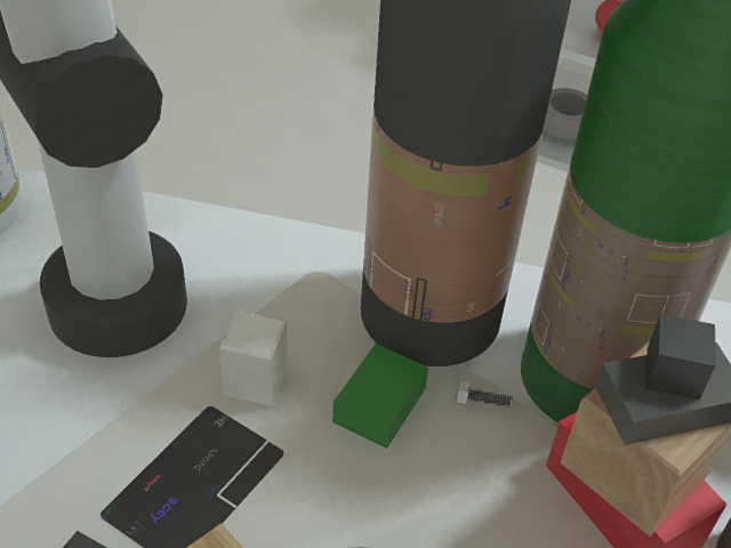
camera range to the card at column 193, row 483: 54 cm
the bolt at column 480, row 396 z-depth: 57 cm
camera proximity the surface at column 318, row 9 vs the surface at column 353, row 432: the surface at column 353, row 432
